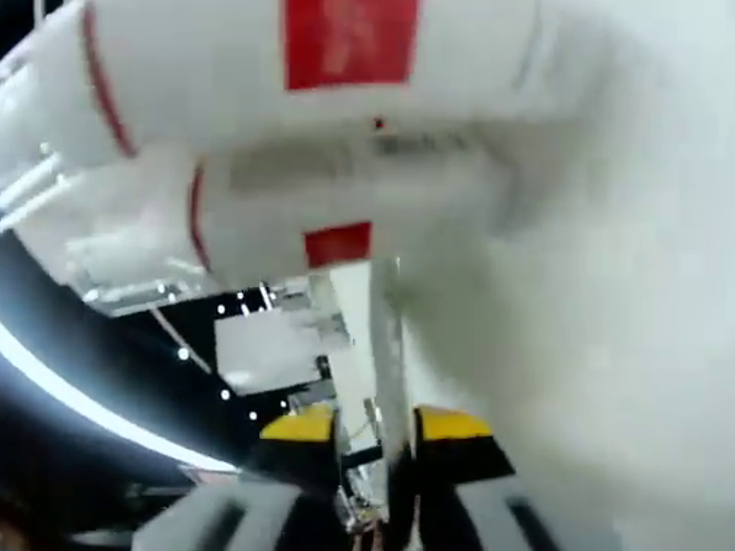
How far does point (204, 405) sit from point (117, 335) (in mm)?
1777

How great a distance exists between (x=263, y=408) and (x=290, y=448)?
595.2cm

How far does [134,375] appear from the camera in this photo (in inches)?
97.64

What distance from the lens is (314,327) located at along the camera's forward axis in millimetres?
4294

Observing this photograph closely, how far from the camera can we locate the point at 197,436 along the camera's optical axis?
316.6cm

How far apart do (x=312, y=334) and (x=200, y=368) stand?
1.827 m

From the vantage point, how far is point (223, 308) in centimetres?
515.3

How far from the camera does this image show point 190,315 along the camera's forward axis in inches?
161.86

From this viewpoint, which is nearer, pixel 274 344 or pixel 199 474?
pixel 199 474

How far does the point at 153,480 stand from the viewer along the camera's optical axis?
1.873 meters

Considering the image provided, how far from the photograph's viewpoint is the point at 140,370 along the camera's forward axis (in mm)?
2606

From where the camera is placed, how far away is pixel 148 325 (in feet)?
9.766

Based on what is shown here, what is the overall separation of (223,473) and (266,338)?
4053mm

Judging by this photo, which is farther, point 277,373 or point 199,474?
point 277,373

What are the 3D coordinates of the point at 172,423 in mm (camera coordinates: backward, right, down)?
(-2817, -2363, 1785)

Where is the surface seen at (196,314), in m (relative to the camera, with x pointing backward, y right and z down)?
(-4.294, -2.730, 0.617)
